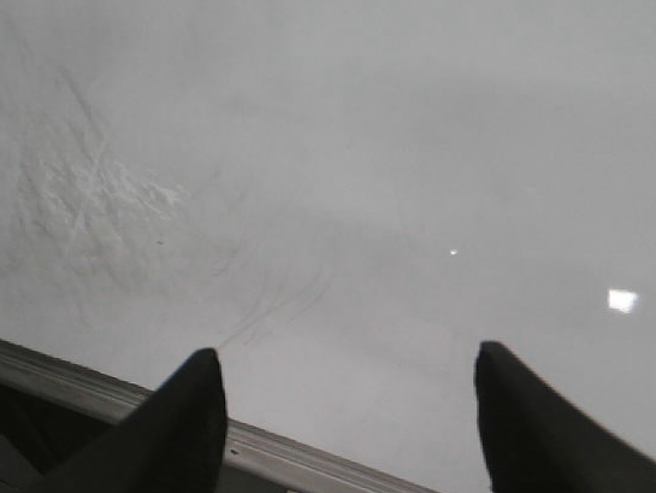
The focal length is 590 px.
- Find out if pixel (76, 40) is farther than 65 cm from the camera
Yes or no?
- No
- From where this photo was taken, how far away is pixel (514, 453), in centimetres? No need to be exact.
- 9 cm
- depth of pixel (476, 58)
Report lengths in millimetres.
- 235 mm
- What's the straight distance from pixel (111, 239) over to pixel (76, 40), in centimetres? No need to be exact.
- 10 cm
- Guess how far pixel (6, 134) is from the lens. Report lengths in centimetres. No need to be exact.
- 30 cm
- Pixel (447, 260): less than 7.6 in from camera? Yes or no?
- No
